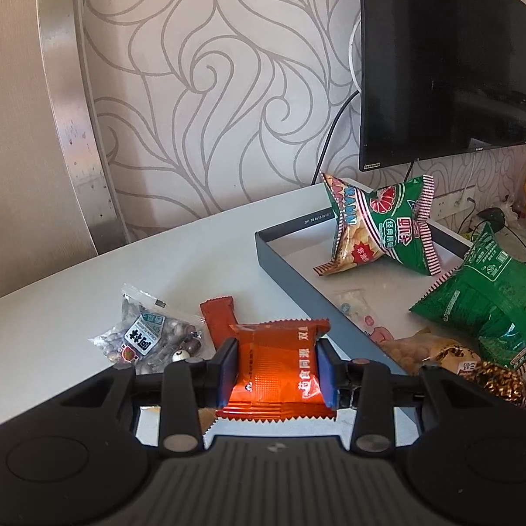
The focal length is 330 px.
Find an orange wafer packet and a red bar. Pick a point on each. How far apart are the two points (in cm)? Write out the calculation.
Orange wafer packet: pixel (276, 366), depth: about 13.9 cm
Red bar: pixel (219, 319), depth: about 28.2 cm
Offset in the image plane: about 5.0 cm
Depth offset = 28.2 - 13.9 = 14.3 cm
Straight-line distance = sqrt(offset in the image plane^2 + depth offset^2) = sqrt(5.0^2 + 14.3^2) = 15.1 cm
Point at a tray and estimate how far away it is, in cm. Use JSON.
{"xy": [301, 289], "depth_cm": 28.2}
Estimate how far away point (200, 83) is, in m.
0.454
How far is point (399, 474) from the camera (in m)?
0.047
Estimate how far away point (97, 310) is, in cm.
31.2
